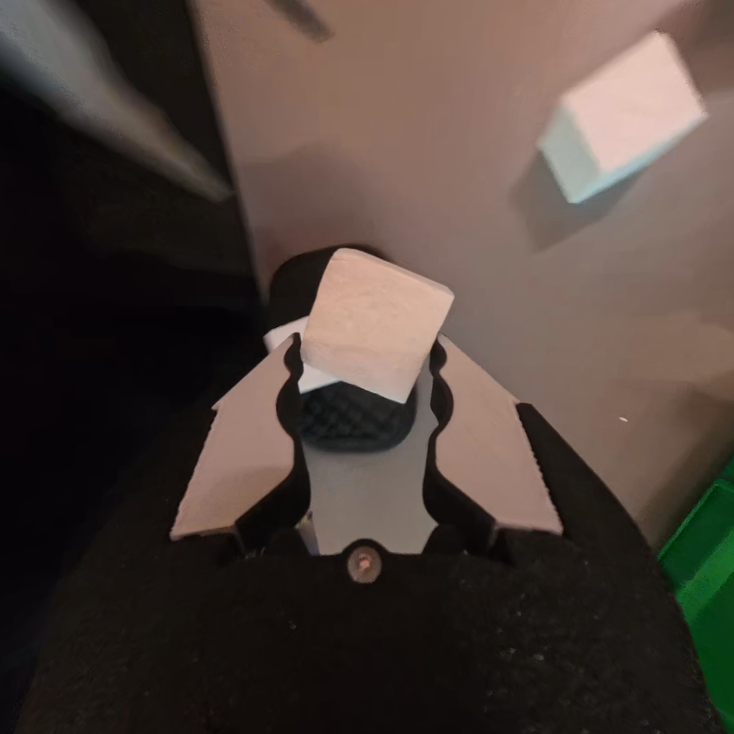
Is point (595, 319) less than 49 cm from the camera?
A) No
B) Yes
B
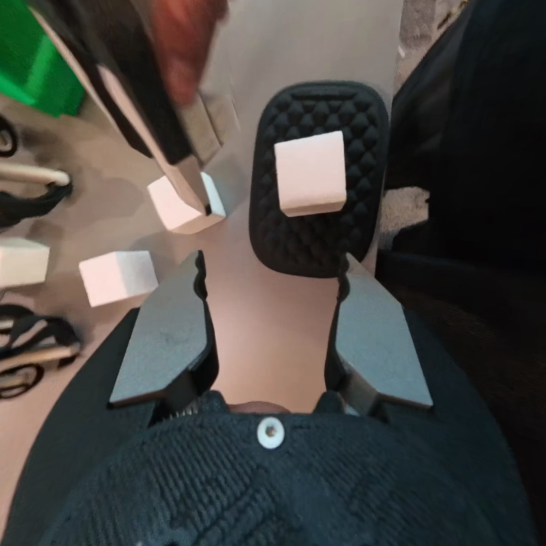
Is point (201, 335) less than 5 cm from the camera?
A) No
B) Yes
A
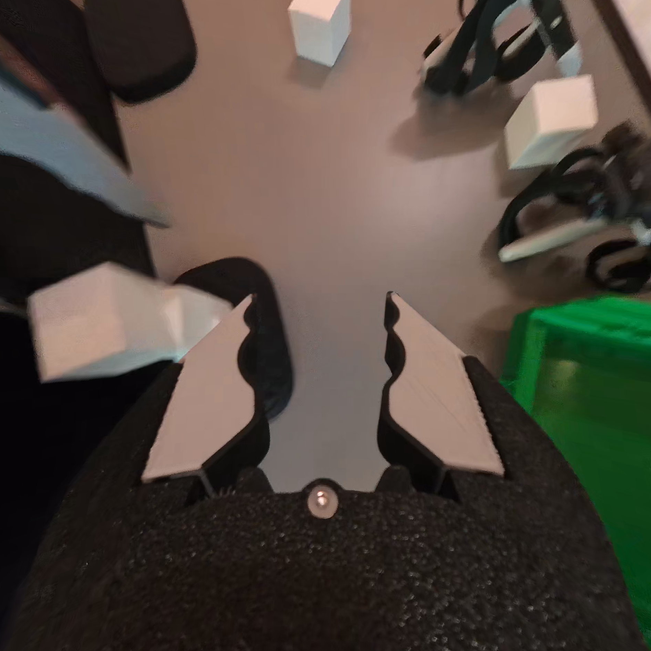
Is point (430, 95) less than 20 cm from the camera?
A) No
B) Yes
A
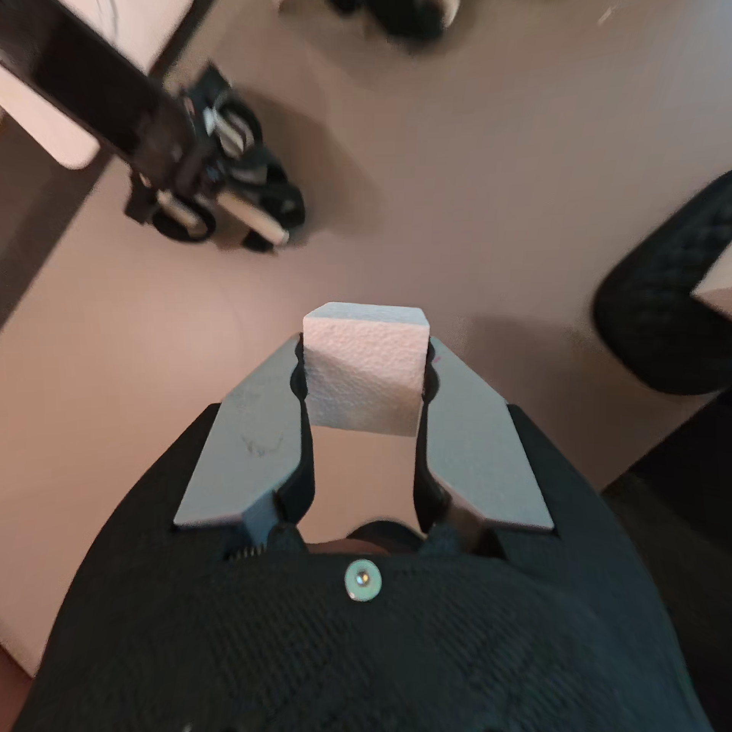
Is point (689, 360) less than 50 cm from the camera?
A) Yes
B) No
A
